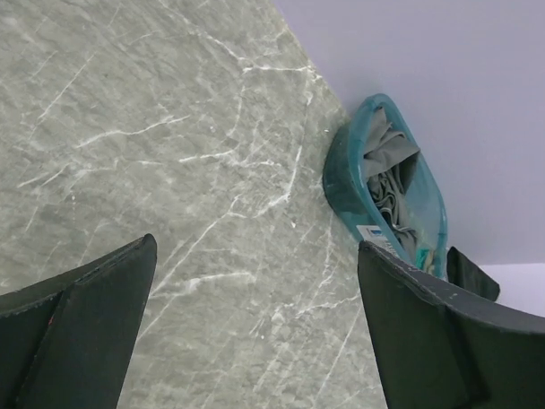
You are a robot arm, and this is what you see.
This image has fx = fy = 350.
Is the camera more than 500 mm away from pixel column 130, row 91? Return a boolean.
False

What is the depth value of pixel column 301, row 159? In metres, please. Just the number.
0.54

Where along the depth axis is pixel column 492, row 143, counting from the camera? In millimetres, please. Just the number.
630

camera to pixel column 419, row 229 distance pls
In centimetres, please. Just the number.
78

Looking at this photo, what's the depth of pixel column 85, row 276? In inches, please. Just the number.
4

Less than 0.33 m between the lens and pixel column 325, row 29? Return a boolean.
False

